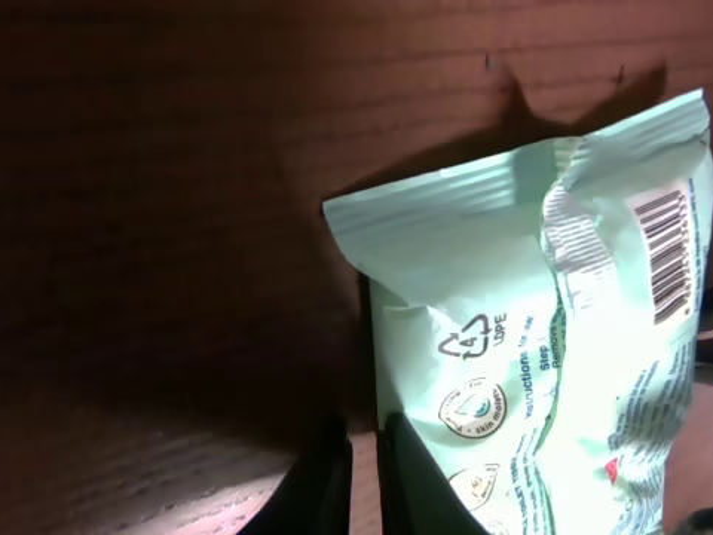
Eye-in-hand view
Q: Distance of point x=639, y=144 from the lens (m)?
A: About 0.100 m.
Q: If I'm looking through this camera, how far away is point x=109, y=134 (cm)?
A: Estimated at 6.0 cm.
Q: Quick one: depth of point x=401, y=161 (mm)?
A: It's 82 mm away.
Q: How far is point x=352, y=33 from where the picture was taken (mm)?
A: The camera is 70 mm from point x=352, y=33.
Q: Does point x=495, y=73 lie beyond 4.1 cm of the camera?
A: Yes.
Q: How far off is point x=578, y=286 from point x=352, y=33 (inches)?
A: 2.3 in
